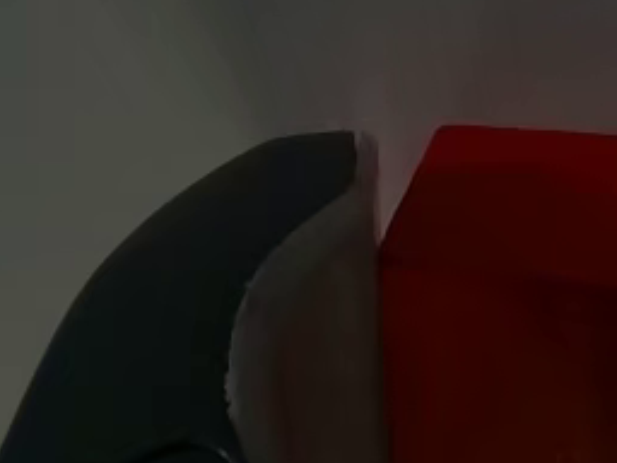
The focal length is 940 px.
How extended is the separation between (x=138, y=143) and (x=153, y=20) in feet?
0.081

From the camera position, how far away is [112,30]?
161 millimetres

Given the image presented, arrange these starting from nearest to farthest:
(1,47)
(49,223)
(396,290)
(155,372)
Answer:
(155,372)
(396,290)
(1,47)
(49,223)

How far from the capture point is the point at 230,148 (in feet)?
0.547

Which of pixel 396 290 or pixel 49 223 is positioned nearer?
pixel 396 290

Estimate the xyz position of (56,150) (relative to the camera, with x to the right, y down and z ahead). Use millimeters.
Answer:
(-47, -15, 180)

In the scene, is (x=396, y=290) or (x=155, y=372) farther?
(x=396, y=290)

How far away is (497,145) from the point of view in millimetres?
138

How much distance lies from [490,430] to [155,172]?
3.40 inches

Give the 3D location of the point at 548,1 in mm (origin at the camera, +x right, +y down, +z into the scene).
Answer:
(35, -33, 133)

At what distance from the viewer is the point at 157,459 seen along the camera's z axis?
73mm

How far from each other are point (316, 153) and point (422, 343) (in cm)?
2.6

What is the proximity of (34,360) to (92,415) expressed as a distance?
14.6 centimetres

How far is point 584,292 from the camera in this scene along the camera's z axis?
0.104 m

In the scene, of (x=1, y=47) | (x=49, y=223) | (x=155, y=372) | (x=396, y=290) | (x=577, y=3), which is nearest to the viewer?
(x=155, y=372)

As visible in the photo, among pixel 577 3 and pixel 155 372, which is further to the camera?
pixel 577 3

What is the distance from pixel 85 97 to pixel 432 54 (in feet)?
0.212

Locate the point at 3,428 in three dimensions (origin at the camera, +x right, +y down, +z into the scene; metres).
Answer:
(-0.074, 0.048, 0.234)

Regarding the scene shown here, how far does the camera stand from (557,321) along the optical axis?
0.349 ft

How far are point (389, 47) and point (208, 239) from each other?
0.063m

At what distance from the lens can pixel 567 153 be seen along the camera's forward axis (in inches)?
5.30

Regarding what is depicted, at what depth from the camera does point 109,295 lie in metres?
0.089

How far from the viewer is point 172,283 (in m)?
0.089
